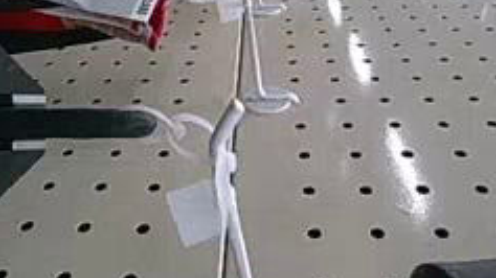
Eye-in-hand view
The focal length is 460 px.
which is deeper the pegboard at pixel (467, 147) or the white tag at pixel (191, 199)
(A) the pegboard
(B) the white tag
(A)

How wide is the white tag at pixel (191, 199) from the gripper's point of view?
12 millimeters

